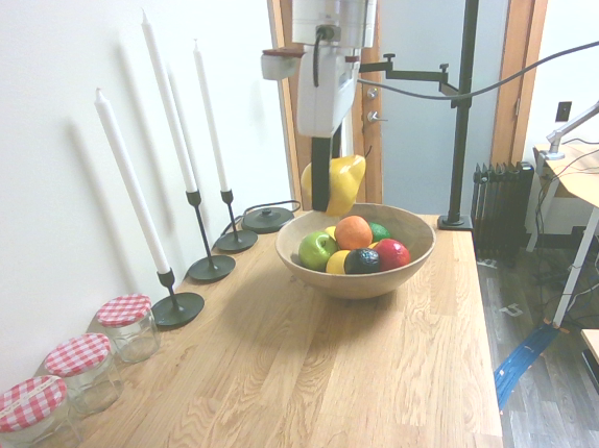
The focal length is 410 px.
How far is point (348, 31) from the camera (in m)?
0.42
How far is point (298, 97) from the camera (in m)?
0.40
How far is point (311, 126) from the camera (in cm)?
41.1
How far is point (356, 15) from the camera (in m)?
0.42
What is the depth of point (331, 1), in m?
0.41
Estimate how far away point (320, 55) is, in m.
0.38
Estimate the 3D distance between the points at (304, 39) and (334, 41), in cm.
3.5
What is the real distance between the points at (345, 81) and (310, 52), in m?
0.09
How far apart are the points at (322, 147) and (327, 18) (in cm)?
12.8
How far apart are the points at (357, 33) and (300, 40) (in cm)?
6.2
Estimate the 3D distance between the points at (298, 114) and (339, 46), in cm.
8.8
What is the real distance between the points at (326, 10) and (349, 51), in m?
0.05
